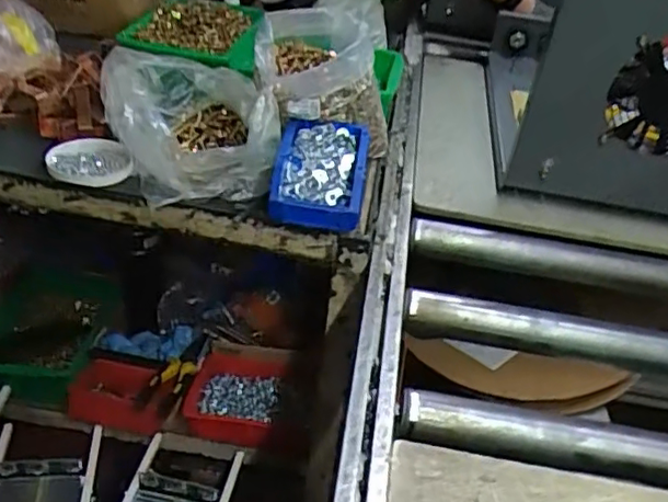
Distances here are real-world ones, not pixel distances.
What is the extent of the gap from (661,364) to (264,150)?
0.486 m

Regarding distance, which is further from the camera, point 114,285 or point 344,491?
point 114,285

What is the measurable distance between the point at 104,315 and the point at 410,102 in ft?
2.130

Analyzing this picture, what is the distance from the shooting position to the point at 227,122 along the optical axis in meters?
0.823

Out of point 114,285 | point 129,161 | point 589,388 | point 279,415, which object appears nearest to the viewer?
point 129,161

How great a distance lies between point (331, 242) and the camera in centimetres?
74.1

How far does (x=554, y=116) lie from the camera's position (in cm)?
80.2

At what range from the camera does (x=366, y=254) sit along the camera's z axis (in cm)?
74.1

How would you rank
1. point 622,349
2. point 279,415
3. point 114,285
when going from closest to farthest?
point 622,349, point 279,415, point 114,285

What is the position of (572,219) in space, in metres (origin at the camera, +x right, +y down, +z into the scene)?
(0.322, -0.042, 0.886)

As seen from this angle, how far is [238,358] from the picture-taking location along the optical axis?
105.0 cm

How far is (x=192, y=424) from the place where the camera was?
951 mm

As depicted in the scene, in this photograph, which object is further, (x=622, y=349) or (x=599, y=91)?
(x=599, y=91)

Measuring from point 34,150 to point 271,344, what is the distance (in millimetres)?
466

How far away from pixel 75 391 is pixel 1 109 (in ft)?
1.320

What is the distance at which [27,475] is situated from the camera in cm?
87.6

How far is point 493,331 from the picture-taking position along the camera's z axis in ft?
2.348

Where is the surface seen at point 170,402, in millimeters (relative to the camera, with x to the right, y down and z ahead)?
(-234, 216, 936)

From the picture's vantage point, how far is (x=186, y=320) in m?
1.062

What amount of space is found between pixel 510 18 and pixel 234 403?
2.751 feet

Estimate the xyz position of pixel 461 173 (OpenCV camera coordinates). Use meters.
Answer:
(0.176, -0.106, 0.905)

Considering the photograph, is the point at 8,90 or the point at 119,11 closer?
the point at 8,90

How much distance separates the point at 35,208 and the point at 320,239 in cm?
34.0
